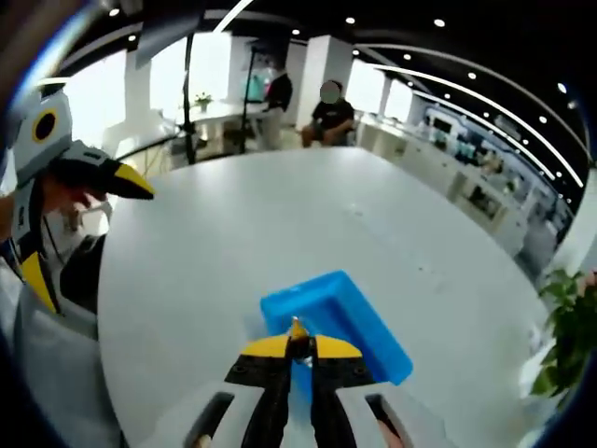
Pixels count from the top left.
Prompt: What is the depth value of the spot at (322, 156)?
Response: 767 mm.

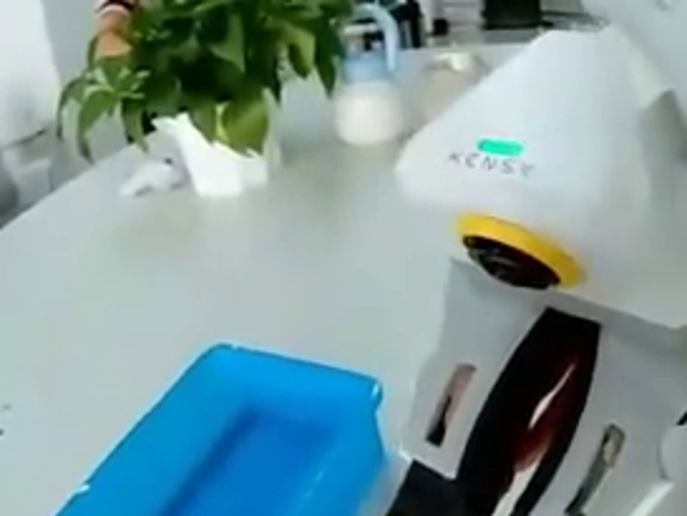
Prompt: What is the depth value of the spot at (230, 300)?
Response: 482 mm.

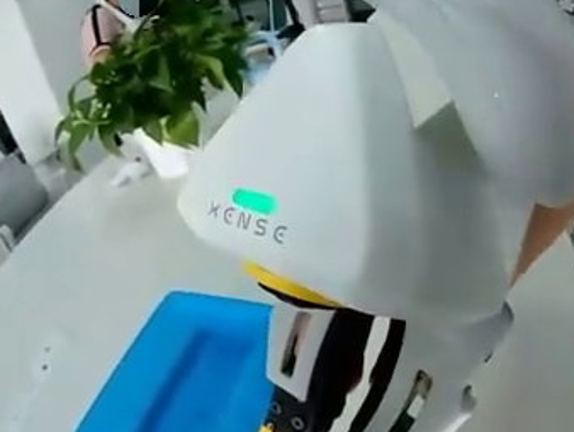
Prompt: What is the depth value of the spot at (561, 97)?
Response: 39 mm.

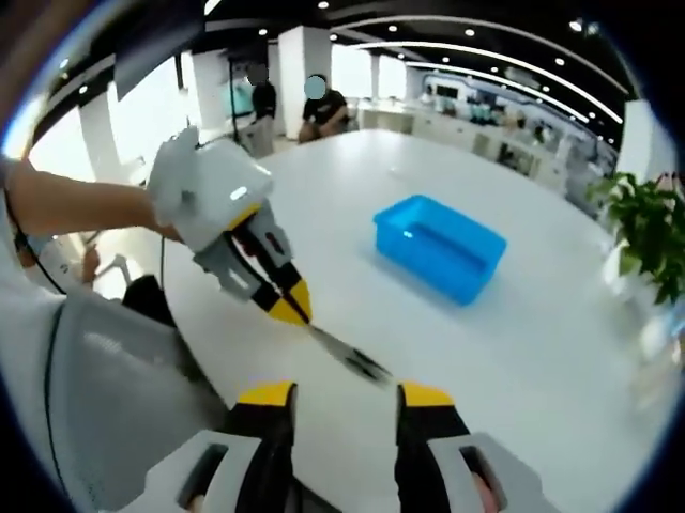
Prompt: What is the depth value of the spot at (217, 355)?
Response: 219 mm.

